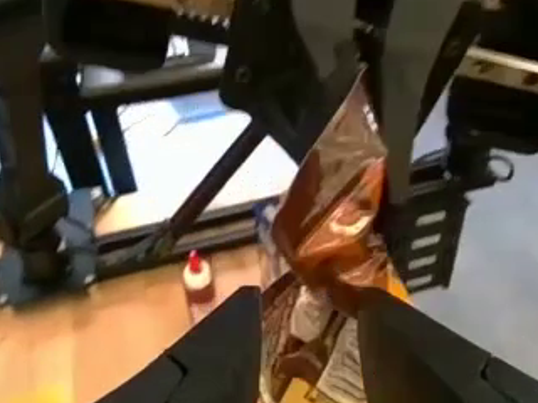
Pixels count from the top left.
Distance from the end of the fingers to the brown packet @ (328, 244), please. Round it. about 2 centimetres
